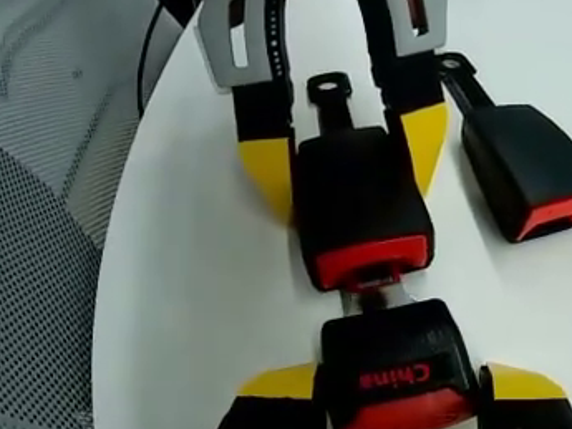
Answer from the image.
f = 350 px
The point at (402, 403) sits 3.7 in from the camera.
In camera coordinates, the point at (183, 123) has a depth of 9.8 in.
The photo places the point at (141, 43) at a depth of 11.9 in.
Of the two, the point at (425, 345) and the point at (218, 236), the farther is the point at (218, 236).
